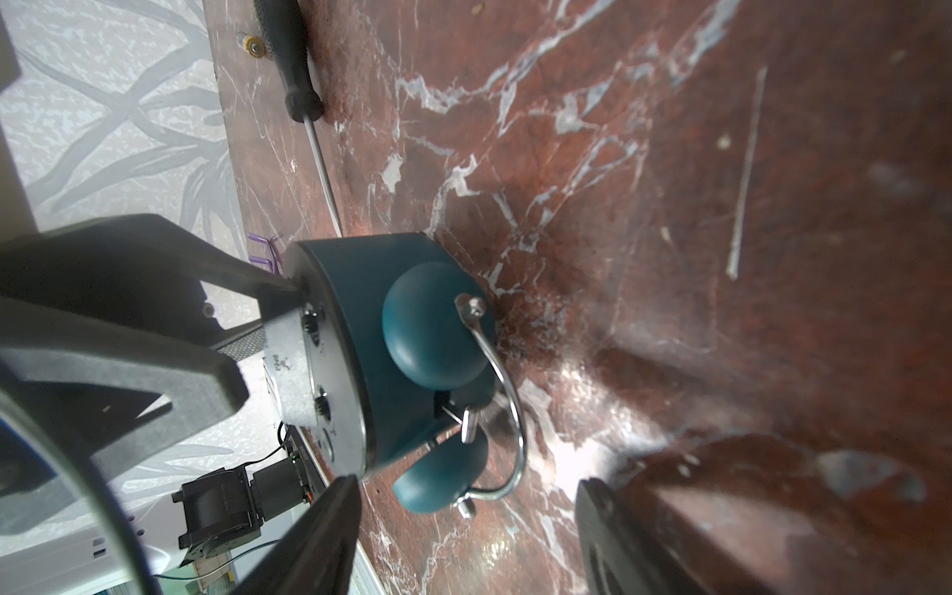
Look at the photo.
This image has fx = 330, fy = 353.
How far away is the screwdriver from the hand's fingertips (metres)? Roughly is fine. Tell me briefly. Distance from the fingertips to the screwdriver: 0.24 m.
